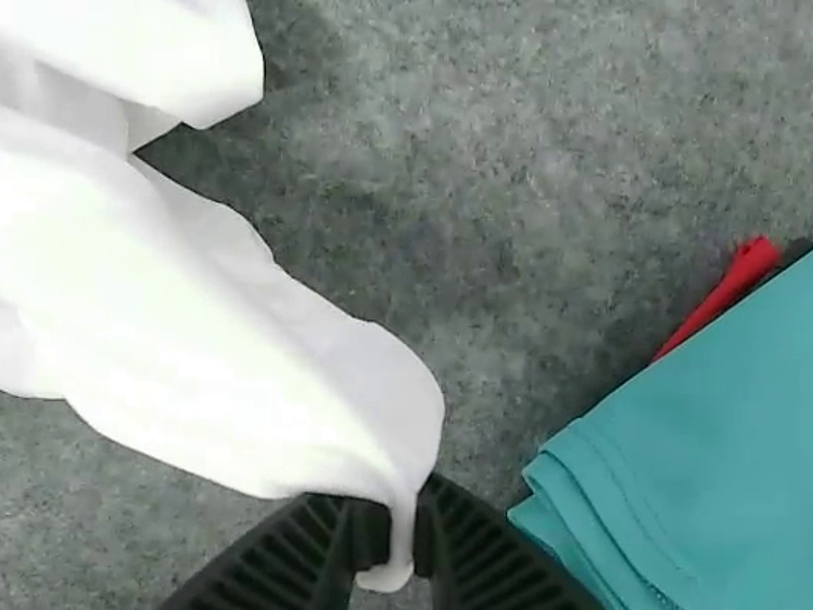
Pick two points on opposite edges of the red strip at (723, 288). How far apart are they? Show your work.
True size ≈ 6.6 cm
Opposite edges: (653, 359), (770, 242)
Size in the image = √((770 − 653)² + (359 − 242)²) = 165 px
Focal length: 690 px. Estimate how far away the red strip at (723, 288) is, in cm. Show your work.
Depth = focal length × true size ÷ size in the image = 690 × 6.6 ÷ 165 = 27.6 cm
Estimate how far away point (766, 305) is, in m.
0.247
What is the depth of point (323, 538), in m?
0.111
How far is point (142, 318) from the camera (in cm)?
13.3
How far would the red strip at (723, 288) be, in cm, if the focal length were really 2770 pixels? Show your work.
Depth = focal length × true size ÷ size in the image = 2770 × 6.6 ÷ 165 = 110.8 cm
